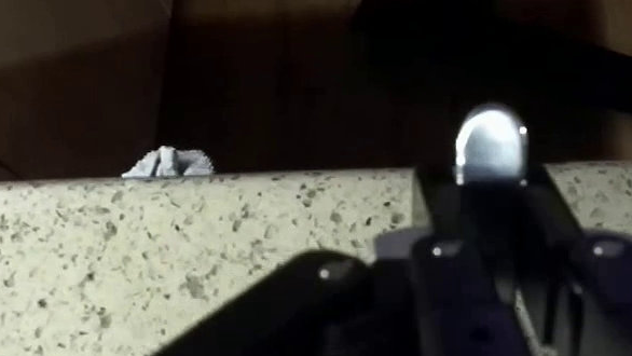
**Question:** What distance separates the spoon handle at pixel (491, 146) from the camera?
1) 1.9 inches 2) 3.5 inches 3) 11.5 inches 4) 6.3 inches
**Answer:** 4

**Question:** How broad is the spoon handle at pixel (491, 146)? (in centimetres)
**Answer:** 1.4 centimetres

